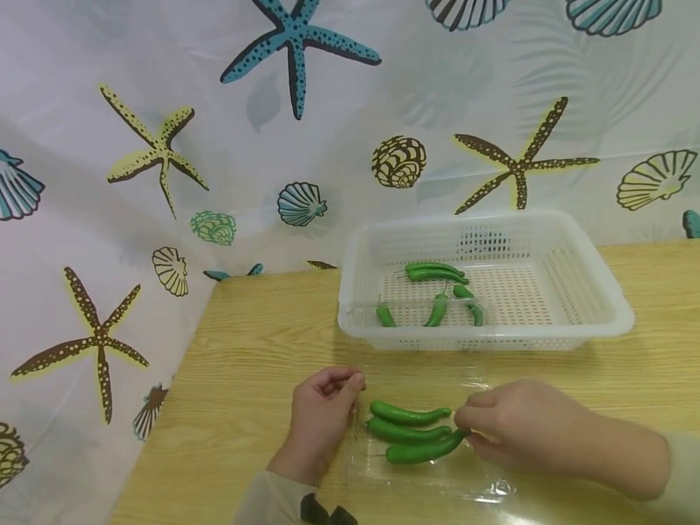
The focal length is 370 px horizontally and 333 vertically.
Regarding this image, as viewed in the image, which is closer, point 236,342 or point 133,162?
point 133,162

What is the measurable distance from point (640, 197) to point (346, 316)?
0.494m

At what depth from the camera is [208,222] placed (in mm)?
646

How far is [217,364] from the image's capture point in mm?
599

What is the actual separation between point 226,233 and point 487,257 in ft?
1.563

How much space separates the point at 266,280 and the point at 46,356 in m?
0.415

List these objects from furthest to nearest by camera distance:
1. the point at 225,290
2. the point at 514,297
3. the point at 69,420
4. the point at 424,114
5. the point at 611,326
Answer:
the point at 225,290 > the point at 514,297 > the point at 424,114 > the point at 611,326 > the point at 69,420

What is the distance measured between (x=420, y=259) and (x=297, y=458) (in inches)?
16.62

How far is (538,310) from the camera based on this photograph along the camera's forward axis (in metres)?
0.583

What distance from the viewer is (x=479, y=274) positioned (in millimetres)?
656

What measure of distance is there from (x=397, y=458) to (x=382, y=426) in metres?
0.055

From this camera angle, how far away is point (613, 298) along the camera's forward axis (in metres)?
0.466

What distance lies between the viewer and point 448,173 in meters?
0.581

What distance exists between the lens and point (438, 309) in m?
0.596

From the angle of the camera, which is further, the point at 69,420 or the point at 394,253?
the point at 394,253

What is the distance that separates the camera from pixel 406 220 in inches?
25.61

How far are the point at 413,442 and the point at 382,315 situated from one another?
0.214 m

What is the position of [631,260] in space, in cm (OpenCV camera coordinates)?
(45.3, -0.4, 63.5)

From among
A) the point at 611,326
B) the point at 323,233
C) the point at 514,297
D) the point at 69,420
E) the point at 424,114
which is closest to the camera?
the point at 69,420

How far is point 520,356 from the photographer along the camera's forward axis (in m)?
0.536

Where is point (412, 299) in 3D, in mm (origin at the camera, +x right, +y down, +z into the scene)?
(104, 69, 633)

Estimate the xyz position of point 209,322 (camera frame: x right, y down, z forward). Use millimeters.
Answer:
(-272, 128, 684)
